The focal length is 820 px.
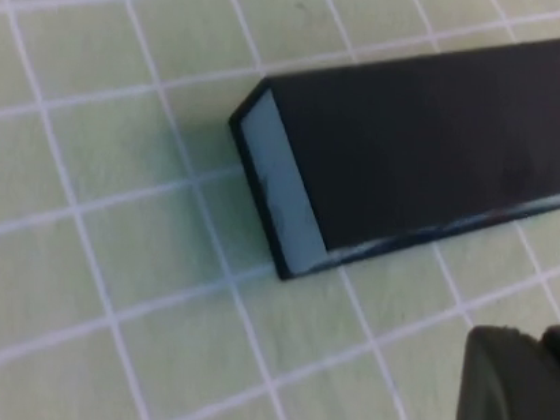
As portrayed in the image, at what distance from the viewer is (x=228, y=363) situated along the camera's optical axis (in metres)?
0.302

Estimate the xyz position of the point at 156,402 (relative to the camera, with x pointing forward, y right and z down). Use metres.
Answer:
(0.287, -0.044, 0.068)

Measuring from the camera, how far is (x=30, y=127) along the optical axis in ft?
1.007

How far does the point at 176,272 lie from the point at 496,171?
13.2 centimetres

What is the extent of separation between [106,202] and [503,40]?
0.708 feet

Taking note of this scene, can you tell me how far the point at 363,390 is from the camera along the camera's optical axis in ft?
1.041

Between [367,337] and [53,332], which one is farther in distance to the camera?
[367,337]

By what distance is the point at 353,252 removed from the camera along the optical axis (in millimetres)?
312

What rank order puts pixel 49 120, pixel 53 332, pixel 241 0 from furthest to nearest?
pixel 241 0 → pixel 49 120 → pixel 53 332

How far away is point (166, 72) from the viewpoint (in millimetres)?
340

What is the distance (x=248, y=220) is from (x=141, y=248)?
0.154 feet

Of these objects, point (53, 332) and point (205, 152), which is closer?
point (53, 332)

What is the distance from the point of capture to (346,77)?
1.042 feet

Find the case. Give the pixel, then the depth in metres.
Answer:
(454, 145), 0.328 metres

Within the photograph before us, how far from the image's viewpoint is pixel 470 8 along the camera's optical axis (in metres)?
0.411

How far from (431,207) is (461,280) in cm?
6.2

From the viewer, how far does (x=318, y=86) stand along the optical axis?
0.311 m

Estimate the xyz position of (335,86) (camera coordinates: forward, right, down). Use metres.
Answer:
(0.314, 0.021, -0.047)
